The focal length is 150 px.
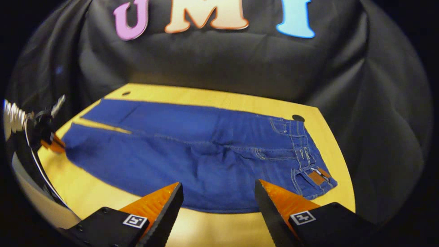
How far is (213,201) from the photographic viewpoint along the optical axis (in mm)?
248

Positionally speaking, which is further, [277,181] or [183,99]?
[183,99]

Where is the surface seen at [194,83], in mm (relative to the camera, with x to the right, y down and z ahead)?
(-124, -227, 688)

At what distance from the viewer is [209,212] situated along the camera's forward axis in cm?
22.9

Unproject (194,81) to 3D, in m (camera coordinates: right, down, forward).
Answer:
(-0.123, -0.238, 0.680)

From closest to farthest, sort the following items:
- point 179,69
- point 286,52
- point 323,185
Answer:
point 323,185
point 286,52
point 179,69

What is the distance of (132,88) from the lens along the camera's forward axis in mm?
733

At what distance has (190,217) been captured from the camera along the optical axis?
8.60 inches

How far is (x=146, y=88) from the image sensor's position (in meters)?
0.727

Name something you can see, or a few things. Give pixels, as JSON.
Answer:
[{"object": "table", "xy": [219, 235]}]

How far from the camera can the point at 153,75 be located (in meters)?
0.690

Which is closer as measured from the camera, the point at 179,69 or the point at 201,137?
the point at 201,137

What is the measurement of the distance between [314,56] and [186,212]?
782mm

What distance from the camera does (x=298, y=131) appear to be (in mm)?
422

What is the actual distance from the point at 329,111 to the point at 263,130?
21.26 inches

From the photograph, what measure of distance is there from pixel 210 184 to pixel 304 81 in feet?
2.095

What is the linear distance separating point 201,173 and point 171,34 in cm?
67.5

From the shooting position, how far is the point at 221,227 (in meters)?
0.201
